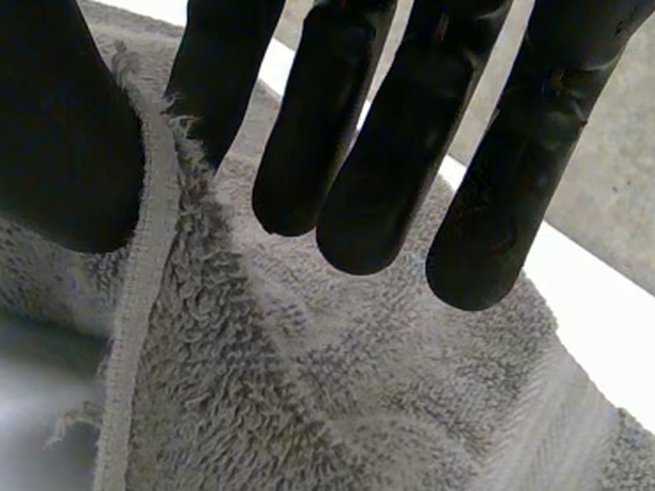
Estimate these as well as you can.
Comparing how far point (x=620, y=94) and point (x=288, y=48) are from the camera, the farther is point (x=288, y=48).
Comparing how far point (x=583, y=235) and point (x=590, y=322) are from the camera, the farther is point (x=583, y=235).
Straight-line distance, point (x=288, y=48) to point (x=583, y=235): 36.6cm.
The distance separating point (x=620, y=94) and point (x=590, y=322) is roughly 25.8cm.
